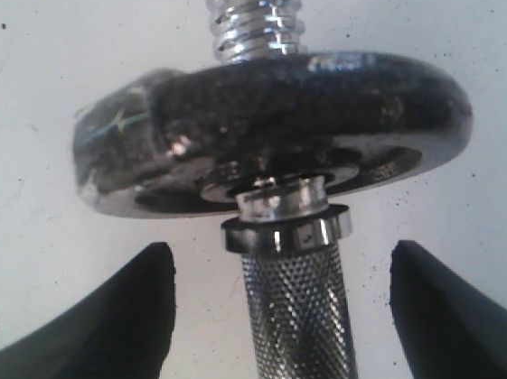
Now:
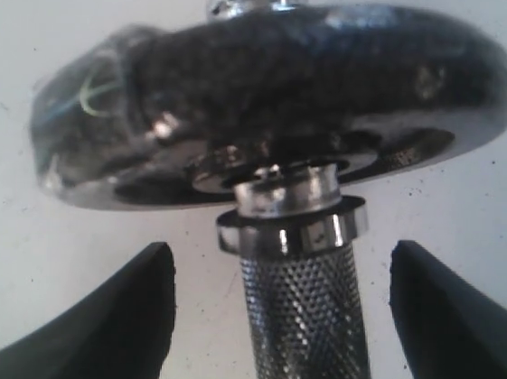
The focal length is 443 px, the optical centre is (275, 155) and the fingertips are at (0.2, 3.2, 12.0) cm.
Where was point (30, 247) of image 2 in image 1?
[55, 252]
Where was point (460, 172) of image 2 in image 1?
[442, 184]
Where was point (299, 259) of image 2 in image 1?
[291, 257]
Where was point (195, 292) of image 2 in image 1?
[201, 294]
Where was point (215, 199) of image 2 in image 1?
[220, 208]
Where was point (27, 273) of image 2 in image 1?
[52, 276]
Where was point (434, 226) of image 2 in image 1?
[419, 232]
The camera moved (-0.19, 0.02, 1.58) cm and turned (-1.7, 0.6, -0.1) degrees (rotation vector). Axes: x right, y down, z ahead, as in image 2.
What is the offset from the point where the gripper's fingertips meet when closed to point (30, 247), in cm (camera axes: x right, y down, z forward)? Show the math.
Match in image 1: (55, 252)
Lens distortion: small
Without the rotation = (55, 252) rotated by (1.7, -0.6, 0.1) degrees = (50, 238)
Shift in x = 50 - 30 = 20 px
Pixels from centre = 50 - 275 = -225 px
Depth = (focal length * move right - pixels from centre * move ahead) / shift = (443 * (-0.19) - (-225) * 1.58) / 20 = (-84.17 - (-355.5)) / 20 = 271.33 / 20 = 13.6 cm
Right of the camera = (x - centre x) * depth / focal length = (30 - 275) * 13.6 / 443 = -7.5 cm
Down from the camera = (y - centre y) * depth / focal length = (247 - 155) * 13.6 / 443 = 2.8 cm
From the fingertips = (right, down, depth) - fingertips = (-7.5, 2.8, 13.6) - (0.2, 3.2, 12.0) = (-7.7, -0.4, 1.6) cm
Between the fingers? no
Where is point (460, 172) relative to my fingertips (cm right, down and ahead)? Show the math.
Match in image 1: (442, 184)
Lens distortion: small
Without the rotation = (442, 184) rotated by (1.7, -0.6, 0.1) degrees = (436, 171)
Shift in x = 436 - 460 = -24 px
Pixels from centre = 436 - 275 = 161 px
Depth = (focal length * move right - pixels from centre * move ahead) / shift = (443 * (-0.19) - 161 * 1.58) / (-24) = (-84.17 - 254.38) / (-24) = -338.55 / (-24) = 14.1 cm
Right of the camera = (x - centre x) * depth / focal length = (460 - 275) * 14.1 / 443 = 5.9 cm
Down from the camera = (y - centre y) * depth / focal length = (172 - 155) * 14.1 / 443 = 0.5 cm
From the fingertips = (right, down, depth) - fingertips = (5.9, 0.5, 14.1) - (0.2, 3.2, 12.0) = (5.7, -2.7, 2.1) cm
Between the fingers? no
